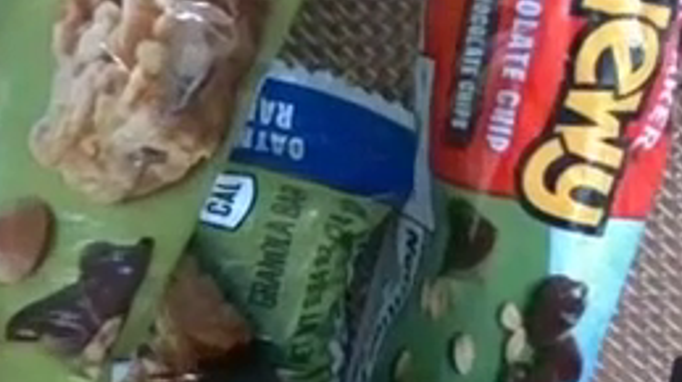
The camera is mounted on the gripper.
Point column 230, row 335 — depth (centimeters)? Its depth is about 9.6 centimeters.
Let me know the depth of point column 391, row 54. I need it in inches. It's roughly 4.0 inches from the lens.
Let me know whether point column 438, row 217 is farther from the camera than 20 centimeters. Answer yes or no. no
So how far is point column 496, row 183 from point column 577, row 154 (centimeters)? It comes to 0.8 centimeters.
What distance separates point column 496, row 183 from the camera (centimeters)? Depth: 8.3 centimeters.
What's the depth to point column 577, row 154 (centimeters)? Depth: 8.2 centimeters.
